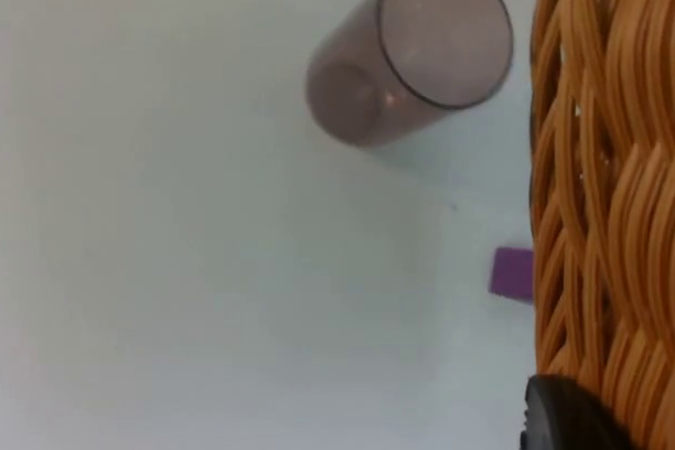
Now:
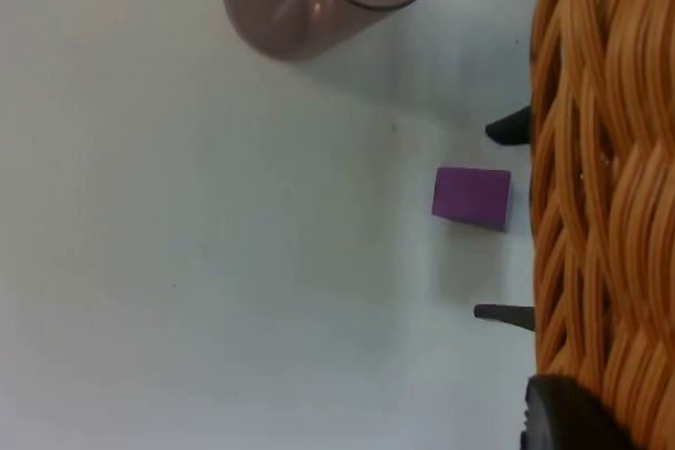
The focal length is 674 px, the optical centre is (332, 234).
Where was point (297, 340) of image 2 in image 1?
[354, 410]
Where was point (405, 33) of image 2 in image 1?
[468, 122]
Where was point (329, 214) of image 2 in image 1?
[390, 289]
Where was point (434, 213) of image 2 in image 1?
[491, 290]
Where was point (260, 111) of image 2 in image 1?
[330, 190]
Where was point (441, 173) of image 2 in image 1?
[500, 253]
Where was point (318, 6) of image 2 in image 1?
[391, 98]
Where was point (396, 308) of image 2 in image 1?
[452, 384]
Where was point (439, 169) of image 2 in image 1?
[498, 249]
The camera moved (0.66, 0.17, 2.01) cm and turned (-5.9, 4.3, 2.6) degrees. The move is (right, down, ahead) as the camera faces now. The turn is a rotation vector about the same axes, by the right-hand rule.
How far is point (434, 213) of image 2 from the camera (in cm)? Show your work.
Match in image 1: (491, 290)
Lens distortion: small
With the camera's turn undone = (491, 290) rotated by (5.9, -4.3, -2.6) degrees = (439, 214)
Shift in x = 439 − 434 = 5 px, too small to triangulate
Depth ≈ 40.6 cm
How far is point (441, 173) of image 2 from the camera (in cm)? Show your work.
Match in image 1: (500, 253)
Lens distortion: small
With the camera's turn undone = (500, 253) rotated by (5.9, -4.3, -2.6) degrees = (447, 177)
Shift in x = 447 − 441 = 6 px, too small to triangulate
Depth ≈ 40.9 cm
